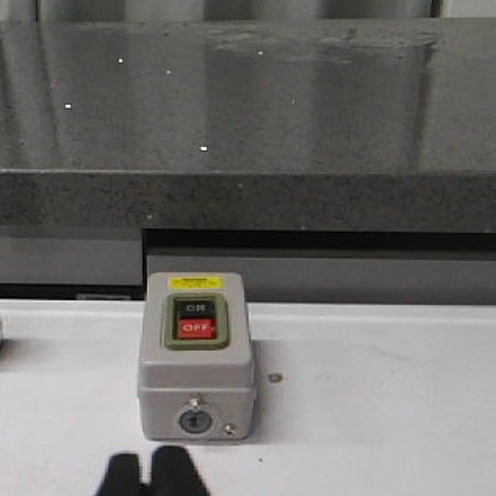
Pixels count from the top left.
| the grey switch box seen at (194, 359) distance from viewpoint | 37.3 cm |
| the grey switch box seen at (194, 359) width | 5.5 cm |
